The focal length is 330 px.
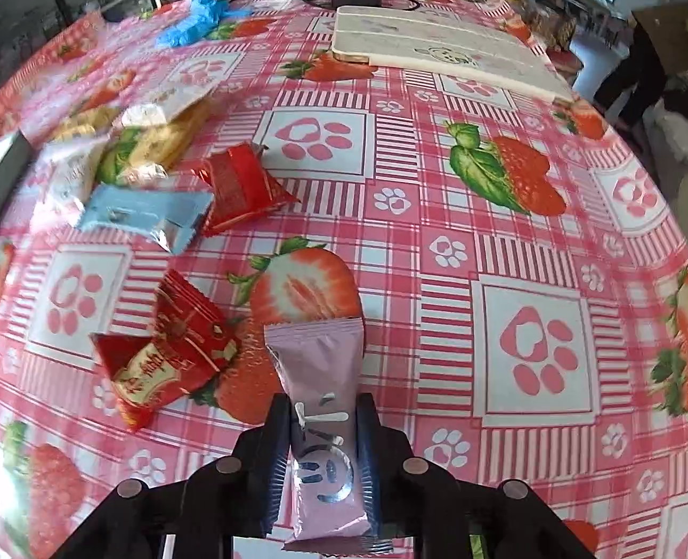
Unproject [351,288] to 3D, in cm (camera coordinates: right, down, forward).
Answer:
(0.4, 0.4, 14.9)

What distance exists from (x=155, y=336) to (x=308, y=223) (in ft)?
0.300

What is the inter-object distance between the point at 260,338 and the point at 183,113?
0.166 metres

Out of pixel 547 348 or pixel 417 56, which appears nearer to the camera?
pixel 547 348

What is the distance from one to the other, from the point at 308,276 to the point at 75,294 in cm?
13.7

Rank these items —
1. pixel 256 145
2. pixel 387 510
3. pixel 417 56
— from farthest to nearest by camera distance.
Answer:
1. pixel 417 56
2. pixel 256 145
3. pixel 387 510

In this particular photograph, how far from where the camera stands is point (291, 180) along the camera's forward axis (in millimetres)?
177

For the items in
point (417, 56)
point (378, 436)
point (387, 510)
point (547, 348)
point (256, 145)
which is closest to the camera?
point (387, 510)

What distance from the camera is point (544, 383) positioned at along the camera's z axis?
13.0 cm

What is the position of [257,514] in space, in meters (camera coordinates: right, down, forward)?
(-0.019, 0.053, 0.059)

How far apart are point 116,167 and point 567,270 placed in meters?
0.302

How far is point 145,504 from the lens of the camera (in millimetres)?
53

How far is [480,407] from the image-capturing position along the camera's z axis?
126 mm

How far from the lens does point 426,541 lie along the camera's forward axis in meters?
0.047

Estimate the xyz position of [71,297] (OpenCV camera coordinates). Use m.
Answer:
(-0.156, 0.005, 0.141)

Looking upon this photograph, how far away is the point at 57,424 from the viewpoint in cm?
10.8

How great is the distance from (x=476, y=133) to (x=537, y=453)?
0.204 metres

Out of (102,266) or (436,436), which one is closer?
(436,436)

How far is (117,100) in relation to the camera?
0.778 ft

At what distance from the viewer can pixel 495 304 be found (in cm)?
14.7

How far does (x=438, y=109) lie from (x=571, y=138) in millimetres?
131

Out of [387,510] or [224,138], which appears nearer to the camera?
[387,510]

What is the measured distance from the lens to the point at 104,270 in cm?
15.0
